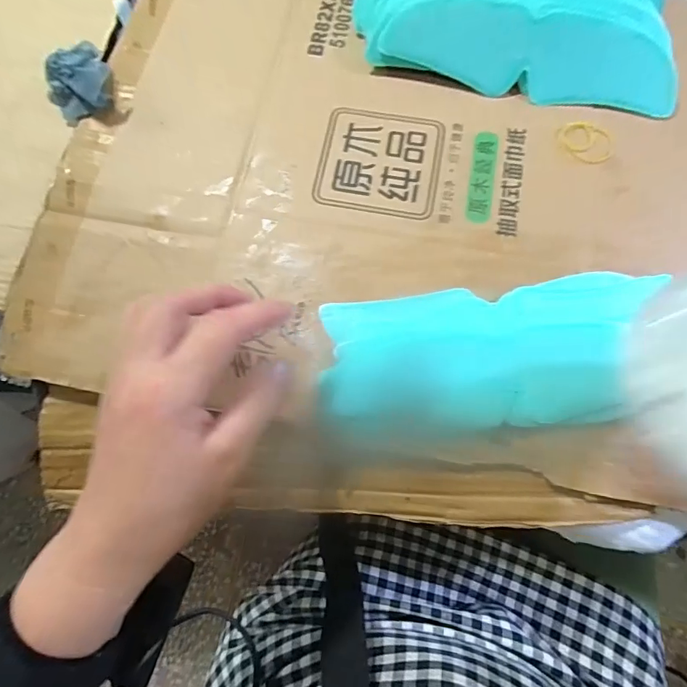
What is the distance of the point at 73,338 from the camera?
1.022 feet

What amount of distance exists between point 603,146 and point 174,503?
1.208 ft

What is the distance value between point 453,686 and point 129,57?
534mm

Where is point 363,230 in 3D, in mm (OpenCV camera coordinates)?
(14, -81, 320)

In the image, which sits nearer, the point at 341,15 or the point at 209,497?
the point at 209,497

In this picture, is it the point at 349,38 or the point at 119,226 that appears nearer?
the point at 119,226

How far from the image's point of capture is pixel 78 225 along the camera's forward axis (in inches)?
12.93

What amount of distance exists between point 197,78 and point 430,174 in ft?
0.654

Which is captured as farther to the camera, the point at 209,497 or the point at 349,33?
the point at 349,33

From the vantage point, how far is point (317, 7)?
1.247 feet

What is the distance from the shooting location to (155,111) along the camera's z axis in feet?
1.137

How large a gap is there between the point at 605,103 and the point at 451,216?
0.155m

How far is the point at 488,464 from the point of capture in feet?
0.933

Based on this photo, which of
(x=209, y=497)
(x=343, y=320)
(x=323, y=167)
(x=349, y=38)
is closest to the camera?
(x=209, y=497)

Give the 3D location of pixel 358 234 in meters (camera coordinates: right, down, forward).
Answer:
(0.011, -0.078, 0.320)

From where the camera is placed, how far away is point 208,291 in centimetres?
23.6

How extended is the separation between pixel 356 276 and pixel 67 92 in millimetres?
264

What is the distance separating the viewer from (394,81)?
1.175ft

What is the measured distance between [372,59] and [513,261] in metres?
0.196

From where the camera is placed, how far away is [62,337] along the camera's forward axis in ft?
1.026

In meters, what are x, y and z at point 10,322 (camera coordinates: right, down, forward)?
(-0.234, -0.015, 0.312)

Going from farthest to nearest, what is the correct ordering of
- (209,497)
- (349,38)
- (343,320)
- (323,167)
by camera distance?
(349,38)
(323,167)
(343,320)
(209,497)

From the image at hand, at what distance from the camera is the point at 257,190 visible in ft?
1.081
